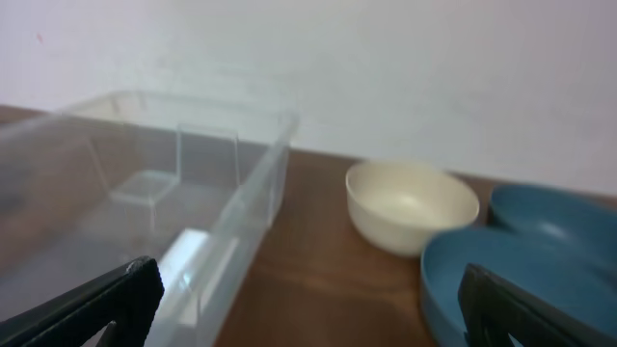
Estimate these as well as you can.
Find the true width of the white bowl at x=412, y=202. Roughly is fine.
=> 6 inches.
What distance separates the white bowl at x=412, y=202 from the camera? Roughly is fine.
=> 19 inches.
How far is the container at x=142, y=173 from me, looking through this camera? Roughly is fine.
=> 19 inches.
